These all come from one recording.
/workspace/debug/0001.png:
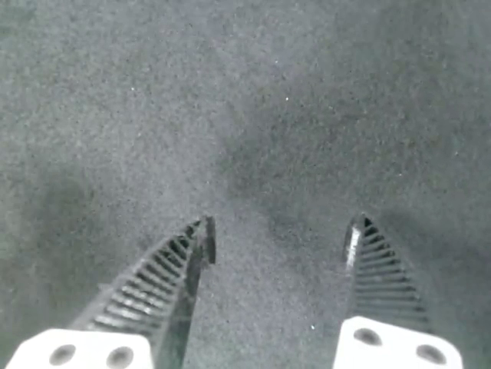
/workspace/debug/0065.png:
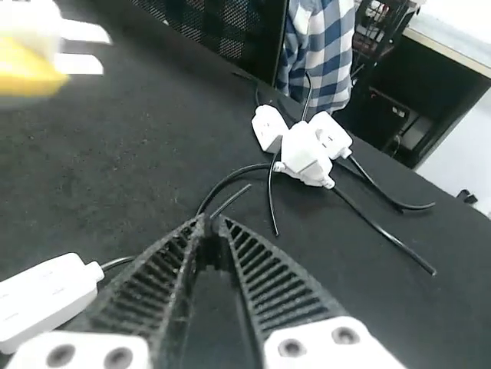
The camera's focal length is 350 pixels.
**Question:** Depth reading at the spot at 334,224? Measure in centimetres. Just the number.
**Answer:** 31.8

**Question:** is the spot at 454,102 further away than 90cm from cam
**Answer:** yep

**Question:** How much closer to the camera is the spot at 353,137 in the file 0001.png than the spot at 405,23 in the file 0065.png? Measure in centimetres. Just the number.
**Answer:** 88.2

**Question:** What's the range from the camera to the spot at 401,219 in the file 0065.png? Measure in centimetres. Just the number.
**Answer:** 35.9

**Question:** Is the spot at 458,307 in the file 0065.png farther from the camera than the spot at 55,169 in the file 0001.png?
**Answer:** yep

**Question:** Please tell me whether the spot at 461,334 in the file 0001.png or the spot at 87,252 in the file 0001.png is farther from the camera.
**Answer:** spot at 87,252 in the file 0001.png

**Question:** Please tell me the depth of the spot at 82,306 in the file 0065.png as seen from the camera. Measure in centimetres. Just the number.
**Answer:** 18.9

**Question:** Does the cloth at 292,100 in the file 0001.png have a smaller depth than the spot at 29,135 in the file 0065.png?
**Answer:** yep

